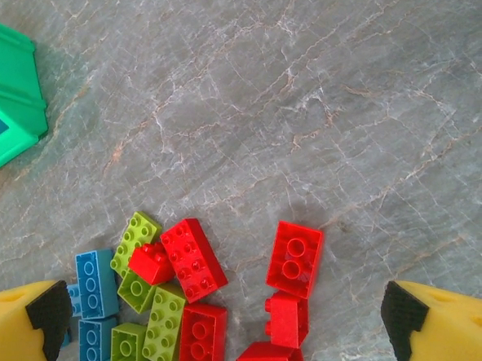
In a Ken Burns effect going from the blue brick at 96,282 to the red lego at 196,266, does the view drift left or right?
Right.
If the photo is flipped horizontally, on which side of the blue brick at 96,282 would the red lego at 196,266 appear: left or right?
Left.
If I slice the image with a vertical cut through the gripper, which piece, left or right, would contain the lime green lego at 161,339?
Left.
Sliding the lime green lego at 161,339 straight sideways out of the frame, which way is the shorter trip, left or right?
Left.
